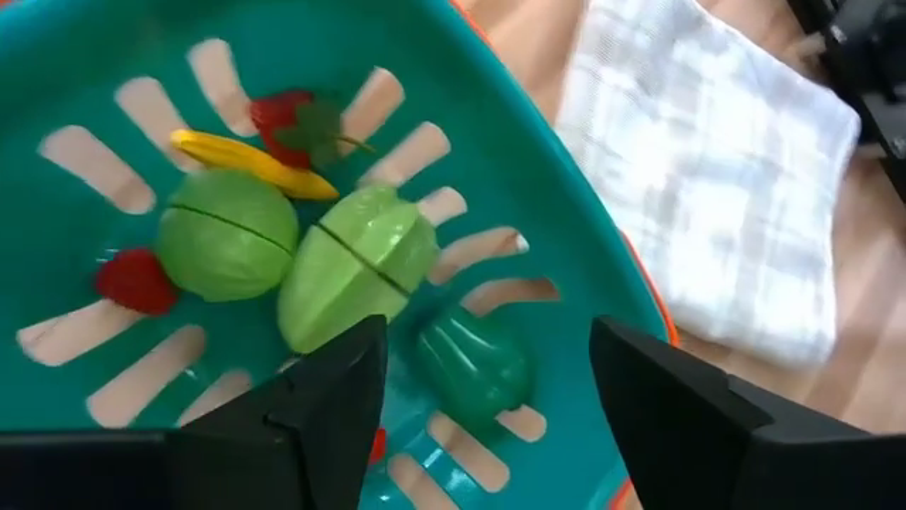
> Tell me the gap between the fingertips and the red berry at (290, 121). Report lengths in inches. Roughly is fine.
about 5 in
> How much lateral travel brings the tool tip in line with the red ball at (135, 281) in inches? Roughly is fine.
5 in left
> Would the hand remain short of the red ball at (135, 281) following a 1 in forward move along its axis?
yes
